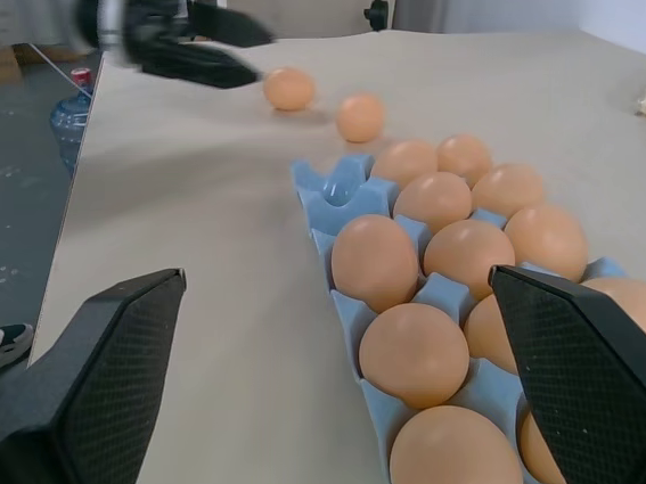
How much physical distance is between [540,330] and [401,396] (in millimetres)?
91

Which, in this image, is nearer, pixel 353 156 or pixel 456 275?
pixel 456 275

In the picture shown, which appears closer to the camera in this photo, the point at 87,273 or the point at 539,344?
the point at 539,344

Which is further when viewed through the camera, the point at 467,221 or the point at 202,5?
the point at 202,5

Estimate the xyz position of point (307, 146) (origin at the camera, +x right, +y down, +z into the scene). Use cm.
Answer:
(-1.4, -8.3, 39.1)

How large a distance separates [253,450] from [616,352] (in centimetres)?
14.3

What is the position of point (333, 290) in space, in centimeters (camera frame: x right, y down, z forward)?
(0.5, 2.2, 20.4)

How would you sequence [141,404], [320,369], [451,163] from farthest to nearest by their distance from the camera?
[451,163] > [320,369] > [141,404]

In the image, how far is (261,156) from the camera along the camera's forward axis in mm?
371

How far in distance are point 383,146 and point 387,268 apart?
0.713 ft

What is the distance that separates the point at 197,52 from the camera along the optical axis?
0.303 m

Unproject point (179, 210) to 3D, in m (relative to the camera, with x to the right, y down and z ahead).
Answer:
(-0.097, -0.022, 0.303)

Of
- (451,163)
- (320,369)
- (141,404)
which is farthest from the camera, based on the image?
(451,163)

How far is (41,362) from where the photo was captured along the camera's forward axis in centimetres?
6.2

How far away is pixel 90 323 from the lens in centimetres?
6.9

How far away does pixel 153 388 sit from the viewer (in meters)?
0.082

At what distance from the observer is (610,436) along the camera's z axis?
0.213 ft

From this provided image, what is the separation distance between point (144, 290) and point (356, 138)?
1.076 feet

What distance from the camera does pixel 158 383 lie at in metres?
0.085

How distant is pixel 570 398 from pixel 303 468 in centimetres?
12.1

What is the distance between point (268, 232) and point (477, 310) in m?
0.141

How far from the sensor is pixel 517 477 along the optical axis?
0.137m

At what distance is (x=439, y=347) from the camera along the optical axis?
16.7 centimetres
